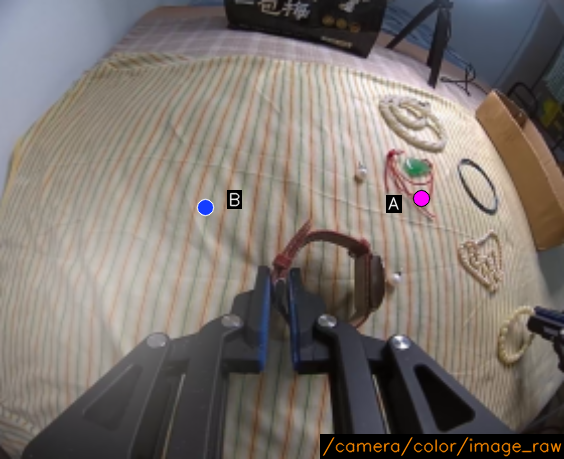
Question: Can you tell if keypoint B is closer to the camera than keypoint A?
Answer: yes

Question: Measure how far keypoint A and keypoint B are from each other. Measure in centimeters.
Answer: 17.0 centimeters

